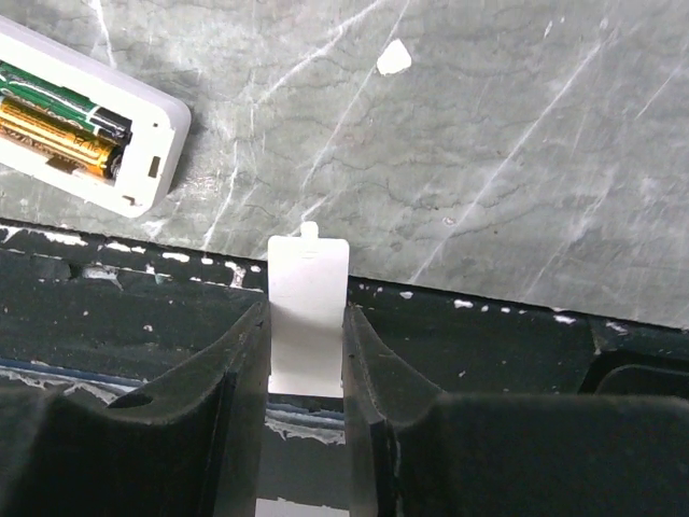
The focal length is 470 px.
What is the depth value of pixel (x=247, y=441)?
98 mm
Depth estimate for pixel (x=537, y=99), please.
142 mm
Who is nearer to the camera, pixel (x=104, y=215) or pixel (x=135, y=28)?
pixel (x=135, y=28)
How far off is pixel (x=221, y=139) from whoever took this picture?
147 mm
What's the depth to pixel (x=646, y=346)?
178 mm
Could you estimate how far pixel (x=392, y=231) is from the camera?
160 mm
